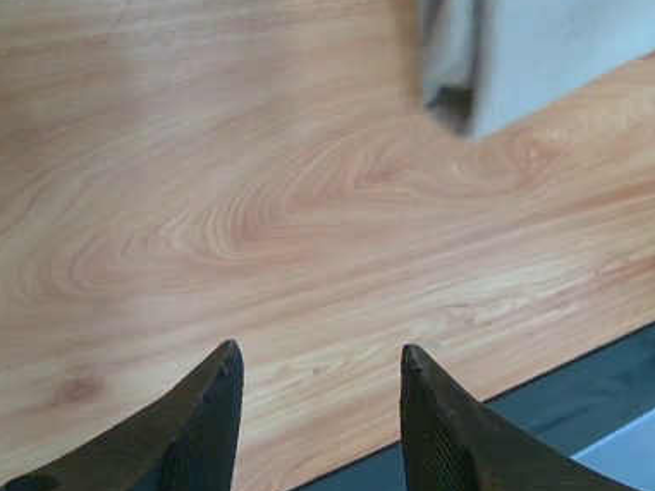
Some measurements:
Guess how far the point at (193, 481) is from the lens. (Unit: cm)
9.1
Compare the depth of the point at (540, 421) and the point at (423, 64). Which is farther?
point at (540, 421)
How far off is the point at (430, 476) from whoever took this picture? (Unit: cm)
10.2
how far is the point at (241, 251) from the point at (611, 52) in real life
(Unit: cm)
13.9
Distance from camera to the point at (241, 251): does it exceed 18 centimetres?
yep
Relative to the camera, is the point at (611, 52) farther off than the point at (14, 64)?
yep
